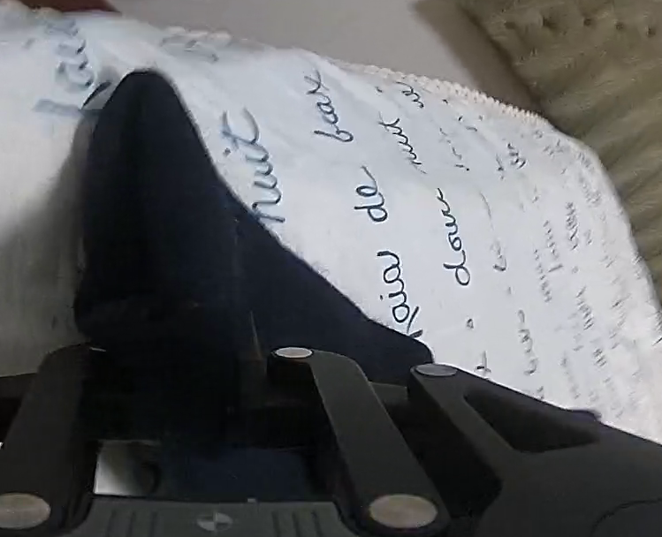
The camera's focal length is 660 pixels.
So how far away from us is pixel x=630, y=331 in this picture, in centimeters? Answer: 63.8
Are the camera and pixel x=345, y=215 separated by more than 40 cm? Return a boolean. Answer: false
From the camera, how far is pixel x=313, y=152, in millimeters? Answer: 242
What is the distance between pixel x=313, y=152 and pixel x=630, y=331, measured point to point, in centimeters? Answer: 52.3
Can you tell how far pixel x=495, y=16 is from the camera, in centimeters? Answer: 78.5
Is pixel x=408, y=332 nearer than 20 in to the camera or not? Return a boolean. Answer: true
